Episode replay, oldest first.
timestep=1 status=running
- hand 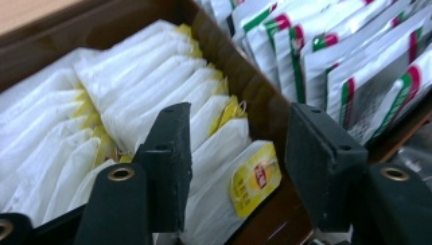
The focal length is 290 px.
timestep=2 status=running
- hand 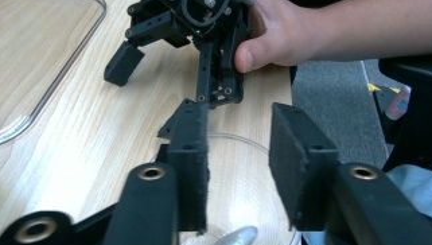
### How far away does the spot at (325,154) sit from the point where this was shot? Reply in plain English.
That's 0.080 m.

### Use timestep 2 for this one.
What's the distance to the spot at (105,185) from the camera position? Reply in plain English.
It's about 0.221 m away.

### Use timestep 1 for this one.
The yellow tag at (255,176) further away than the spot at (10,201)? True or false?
true

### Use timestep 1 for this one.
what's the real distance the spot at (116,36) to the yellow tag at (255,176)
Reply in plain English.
Straight line: 0.095 m.

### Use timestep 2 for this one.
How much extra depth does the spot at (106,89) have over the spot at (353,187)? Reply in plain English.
About 0.214 m further away.

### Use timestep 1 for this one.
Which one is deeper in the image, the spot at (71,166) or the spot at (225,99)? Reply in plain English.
the spot at (225,99)

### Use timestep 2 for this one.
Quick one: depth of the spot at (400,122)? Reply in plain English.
The depth is 1.171 m.

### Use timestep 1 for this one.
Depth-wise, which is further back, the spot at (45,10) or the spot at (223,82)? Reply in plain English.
The spot at (45,10) is deeper.

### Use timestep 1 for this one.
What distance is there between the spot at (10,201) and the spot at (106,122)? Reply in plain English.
That's roughly 0.046 m.

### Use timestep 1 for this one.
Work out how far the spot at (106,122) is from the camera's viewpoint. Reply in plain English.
0.127 m or so.

